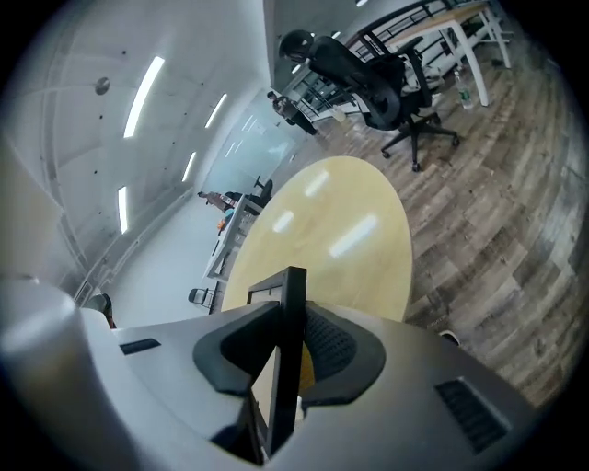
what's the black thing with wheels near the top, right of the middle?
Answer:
it's a black office chair.
how much behind the surface at column 306, row 165 is the surface at column 240, row 117
Report lengths in metres. Leave out the unit.
Answer:
1.4
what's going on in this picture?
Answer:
it's a tilted fisheye view from a gripper in a bright office-like room with a wood-look floor, a rounded light-wood table, a black office chair, desks and a couple of people in the background.
What is the distance between the camera and the round table at column 340, row 230 in metres? Leave out the unit.
Answer:
0.2
Between the surface at column 412, row 183 and the surface at column 206, row 284, which is at greater depth?
Answer:
surface at column 206, row 284
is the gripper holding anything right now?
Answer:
nothing that i can see
Estimate depth: the surface at column 409, row 265. Report lengths in metres. Leave out the unit.
Answer:
0.1
